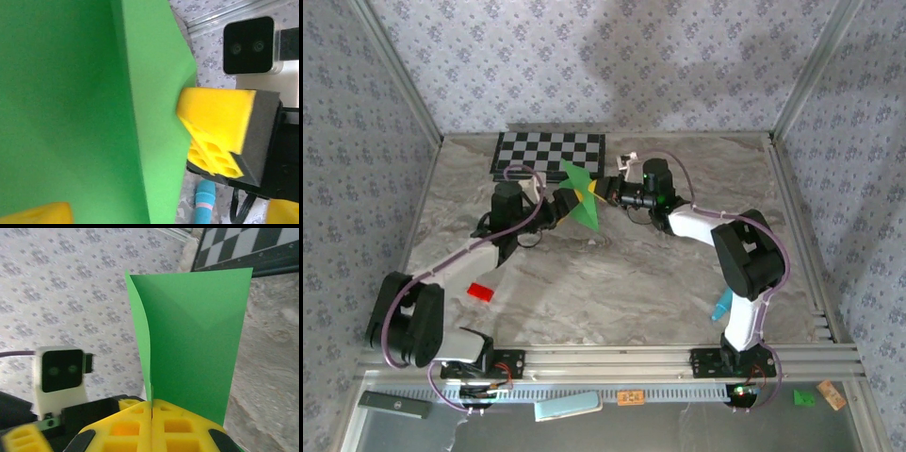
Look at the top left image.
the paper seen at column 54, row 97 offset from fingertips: 4.8 centimetres to the left, then 3.6 centimetres up, then 3.0 centimetres forward
